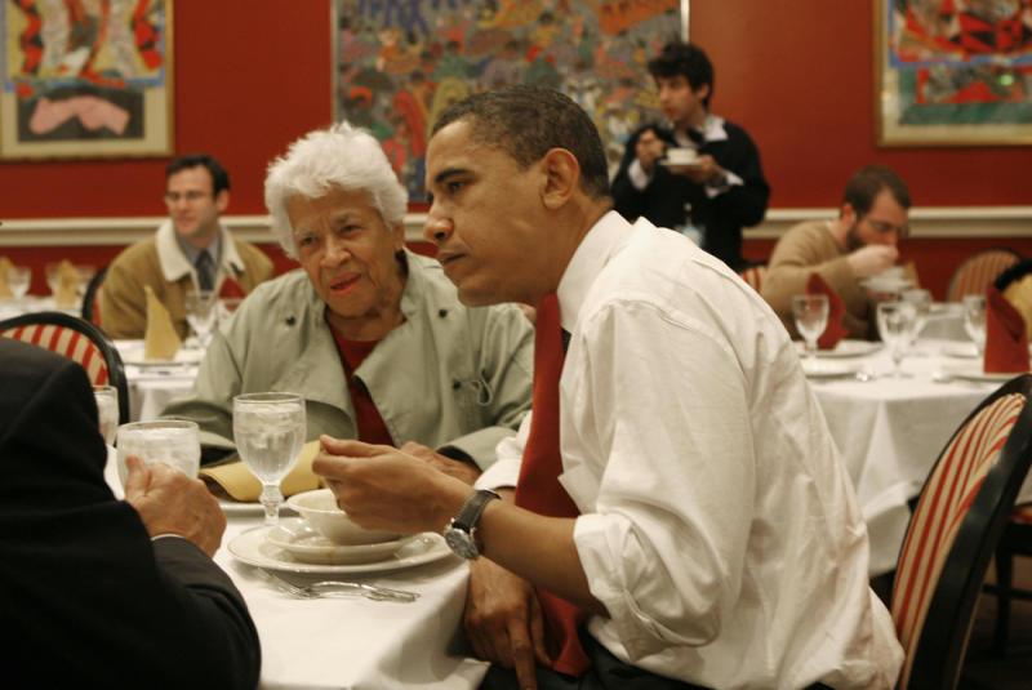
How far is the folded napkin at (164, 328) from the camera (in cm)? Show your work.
Opposite edges: (150, 287), (149, 361)
Real size ≈ 22.9 cm
Apparent size = √((150 - 149)² + (361 - 287)²) = 74 px
Focal length ≈ 1110 px
Distance = focal length · real size / apparent size = 1110 · 22.9 / 74 = 343.5 cm
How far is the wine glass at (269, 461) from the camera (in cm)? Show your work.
Opposite edges: (270, 392), (270, 522)
Real size ≈ 16.4 cm
Apparent size = 522 - 392 = 130 px
Distance = focal length · real size / apparent size = 1110 · 16.4 / 130 = 140.0 cm
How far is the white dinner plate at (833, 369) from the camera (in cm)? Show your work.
Opposite edges: (803, 368), (858, 370)
Real size ≈ 15.7 cm
Apparent size = √((858 - 803)² + (370 - 368)²) = 55 px
Distance = focal length · real size / apparent size = 1110 · 15.7 / 55 = 316.9 cm
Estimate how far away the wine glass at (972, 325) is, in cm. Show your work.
Opposite edges: (976, 294), (978, 354)
Real size ≈ 17.3 cm
Apparent size = √((978 - 976)² + (354 - 294)²) = 60 px
Distance = focal length · real size / apparent size = 1110 · 17.3 / 60 = 320.1 cm
